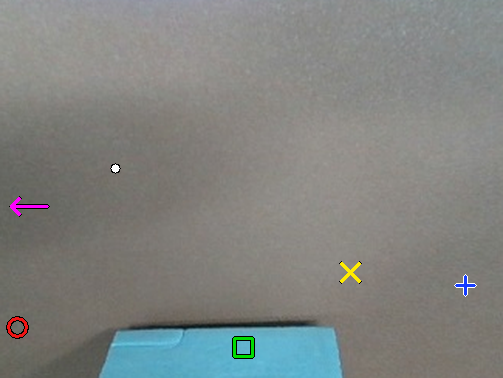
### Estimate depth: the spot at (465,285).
17.4 centimetres

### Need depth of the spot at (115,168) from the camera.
16.1 centimetres

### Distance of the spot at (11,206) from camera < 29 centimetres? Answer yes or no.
yes

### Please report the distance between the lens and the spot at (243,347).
16.0 centimetres

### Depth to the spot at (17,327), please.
17.1 centimetres

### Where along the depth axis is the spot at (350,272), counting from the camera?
17.1 centimetres

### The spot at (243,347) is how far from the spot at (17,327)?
6.7 centimetres

